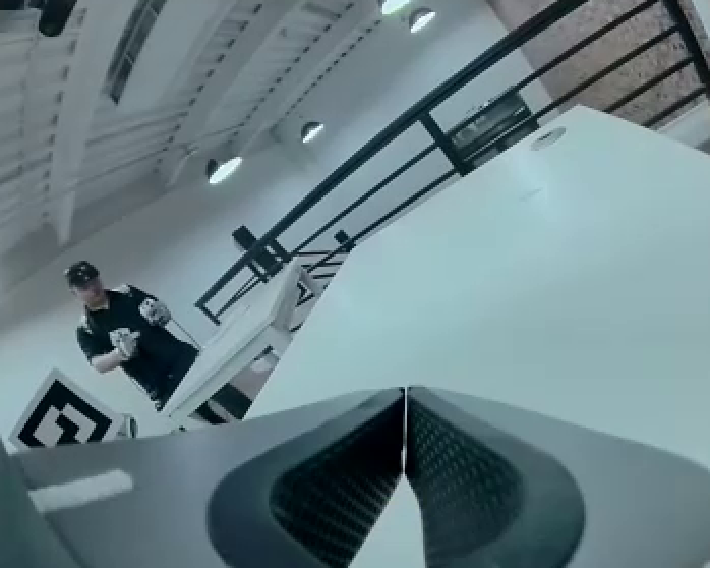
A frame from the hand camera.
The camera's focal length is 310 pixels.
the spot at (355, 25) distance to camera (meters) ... 3.56
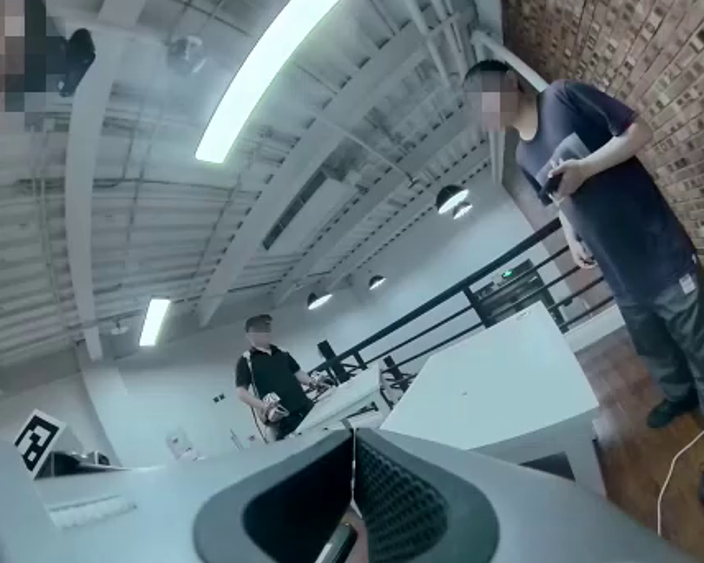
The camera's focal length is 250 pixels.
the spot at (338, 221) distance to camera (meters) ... 4.30
